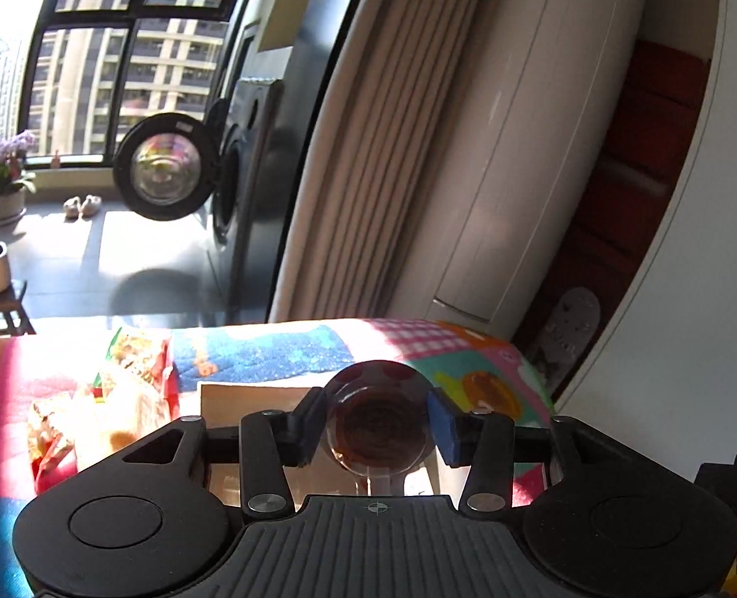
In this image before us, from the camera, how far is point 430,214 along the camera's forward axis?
2.809ft

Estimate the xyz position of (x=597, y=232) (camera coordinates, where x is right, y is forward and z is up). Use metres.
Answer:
(0.606, 0.836, 0.181)

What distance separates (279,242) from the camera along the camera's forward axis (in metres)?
0.90

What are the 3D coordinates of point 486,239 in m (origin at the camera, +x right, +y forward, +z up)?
(0.249, 0.750, 0.127)

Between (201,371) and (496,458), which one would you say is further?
(201,371)

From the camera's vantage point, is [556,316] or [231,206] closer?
[556,316]

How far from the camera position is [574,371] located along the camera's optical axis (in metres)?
0.91

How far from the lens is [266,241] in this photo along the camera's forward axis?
992 millimetres

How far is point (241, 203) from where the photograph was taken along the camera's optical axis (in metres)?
1.18

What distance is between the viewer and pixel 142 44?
5.185 feet

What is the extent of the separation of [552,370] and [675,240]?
55.8cm

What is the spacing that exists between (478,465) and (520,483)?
1.098 feet

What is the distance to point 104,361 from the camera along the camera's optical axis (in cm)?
27.6

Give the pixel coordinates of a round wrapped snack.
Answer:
(379, 432)

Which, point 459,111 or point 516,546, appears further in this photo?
point 459,111

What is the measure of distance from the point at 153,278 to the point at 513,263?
1.39 meters

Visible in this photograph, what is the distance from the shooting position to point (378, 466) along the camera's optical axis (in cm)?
12.5
